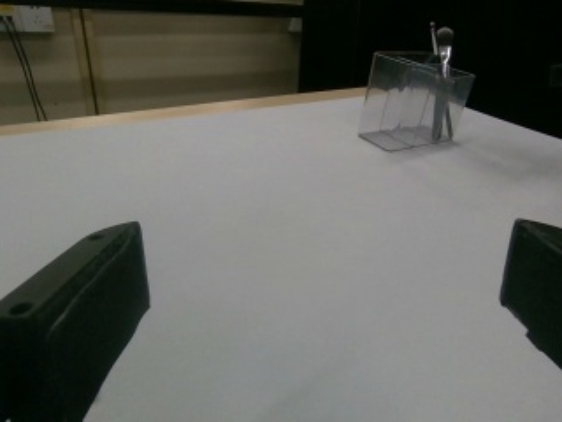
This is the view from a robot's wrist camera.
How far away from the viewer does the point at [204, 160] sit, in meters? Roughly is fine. 0.38
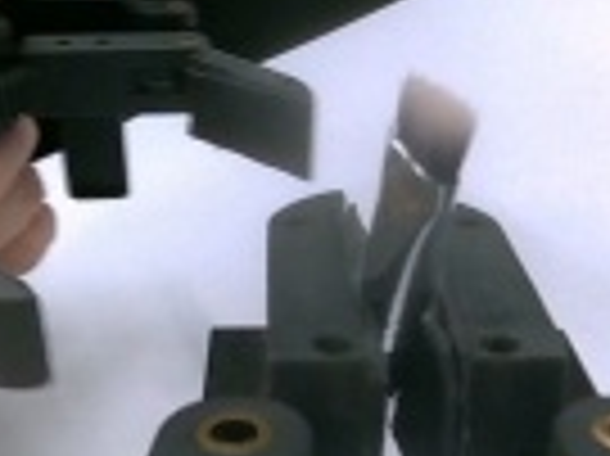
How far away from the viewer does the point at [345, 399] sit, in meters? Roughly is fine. 0.08
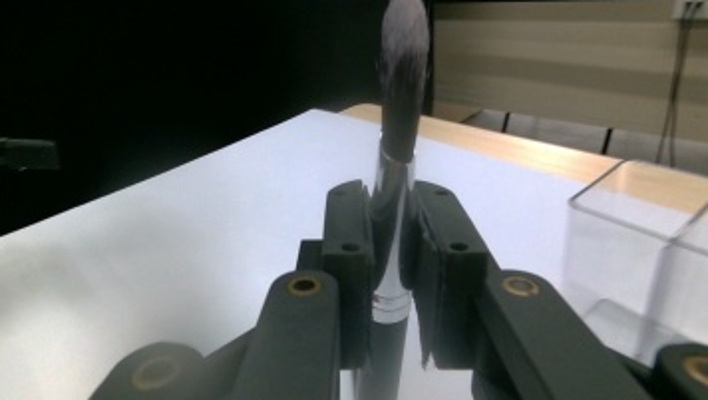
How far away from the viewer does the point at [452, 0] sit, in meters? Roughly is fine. 1.19
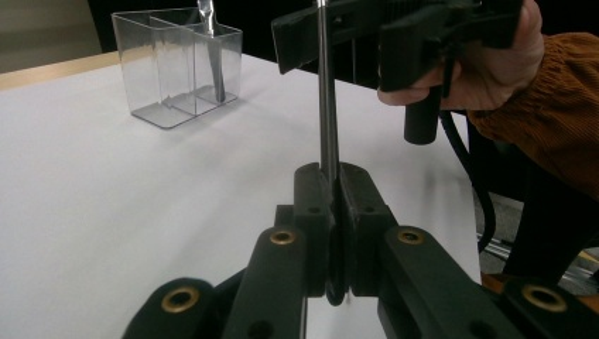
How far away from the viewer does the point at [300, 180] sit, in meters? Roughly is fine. 0.10
